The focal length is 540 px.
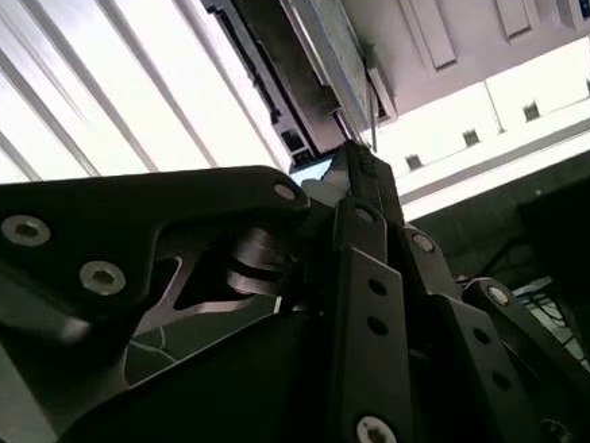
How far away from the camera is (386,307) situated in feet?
0.29

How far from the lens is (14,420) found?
0.07 m

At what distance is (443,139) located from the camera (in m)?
0.34

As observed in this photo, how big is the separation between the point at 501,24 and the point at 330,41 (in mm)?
143

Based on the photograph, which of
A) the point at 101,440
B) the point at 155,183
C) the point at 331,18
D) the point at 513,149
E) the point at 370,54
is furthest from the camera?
the point at 513,149

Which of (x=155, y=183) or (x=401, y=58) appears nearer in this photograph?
(x=155, y=183)

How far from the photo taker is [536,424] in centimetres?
7.5

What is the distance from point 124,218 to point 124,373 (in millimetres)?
25

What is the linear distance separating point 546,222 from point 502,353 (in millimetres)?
1259

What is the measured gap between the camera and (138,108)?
1.132ft

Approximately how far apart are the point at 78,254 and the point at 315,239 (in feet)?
0.16

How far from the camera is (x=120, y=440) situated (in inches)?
2.40

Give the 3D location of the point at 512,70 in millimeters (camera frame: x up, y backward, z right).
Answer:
(91, -314, 131)

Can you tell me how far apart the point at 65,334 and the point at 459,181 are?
1.049 ft

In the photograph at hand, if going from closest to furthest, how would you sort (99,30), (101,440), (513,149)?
1. (101,440)
2. (99,30)
3. (513,149)

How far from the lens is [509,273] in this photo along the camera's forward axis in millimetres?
1326

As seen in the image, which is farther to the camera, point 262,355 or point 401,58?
point 401,58

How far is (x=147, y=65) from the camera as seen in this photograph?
1.080 ft

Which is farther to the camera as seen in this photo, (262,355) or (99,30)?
(99,30)

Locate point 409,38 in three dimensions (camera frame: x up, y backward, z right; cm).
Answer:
(10.4, -29.8, 6.5)

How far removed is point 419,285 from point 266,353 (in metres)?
0.04

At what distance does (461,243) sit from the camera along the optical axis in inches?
53.11

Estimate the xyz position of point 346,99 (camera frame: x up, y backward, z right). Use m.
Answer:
(0.043, -0.187, 0.018)
